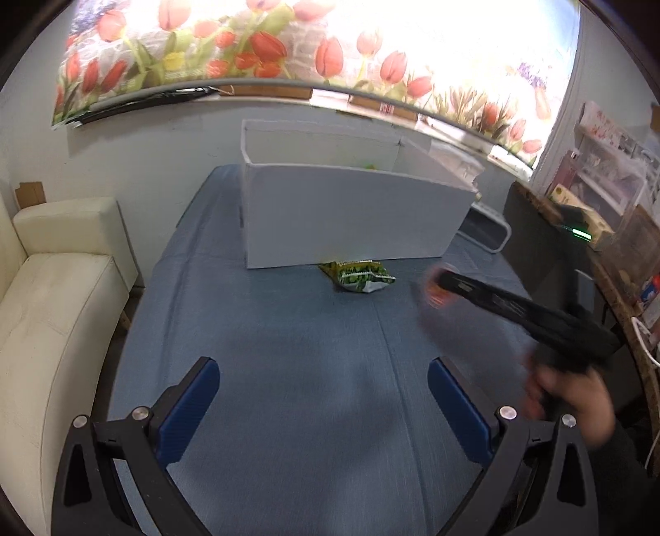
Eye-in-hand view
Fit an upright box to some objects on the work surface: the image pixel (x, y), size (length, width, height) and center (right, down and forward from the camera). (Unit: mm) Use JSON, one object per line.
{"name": "green snack bag", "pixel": [368, 276], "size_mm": [79, 34, 31], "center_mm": [26, 11, 268]}

